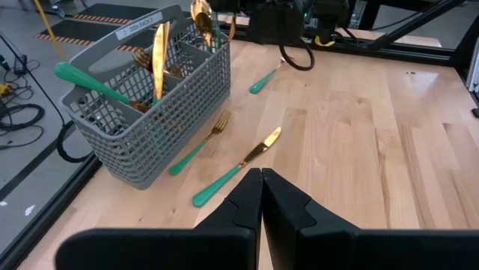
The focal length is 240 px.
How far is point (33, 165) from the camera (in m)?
1.491
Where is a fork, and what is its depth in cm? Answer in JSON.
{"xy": [175, 169], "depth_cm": 42.9}
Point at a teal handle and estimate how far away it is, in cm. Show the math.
Position in the image: (205, 194)
Opposite edges: (193, 205), (231, 169)
Size in pixels = √((231 − 193)² + (205 − 169)²) = 52 px
Physical size ≈ 8.8 cm
Depth = focal length × physical size ÷ size in pixels = 240 × 8.8 ÷ 52 = 40.6 cm
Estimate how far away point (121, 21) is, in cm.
284.6
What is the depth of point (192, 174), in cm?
42.5
